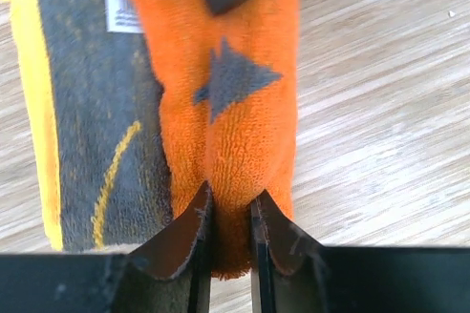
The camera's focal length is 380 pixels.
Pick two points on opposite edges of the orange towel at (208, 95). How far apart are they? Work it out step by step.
Real size ≈ 5.2 cm
Endpoints: (161, 106), (295, 77)
Size in the image = √((295 - 161)² + (106 - 77)²) = 137 px
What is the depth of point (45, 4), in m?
0.149
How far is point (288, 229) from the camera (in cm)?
10.0
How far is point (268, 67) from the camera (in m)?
0.129
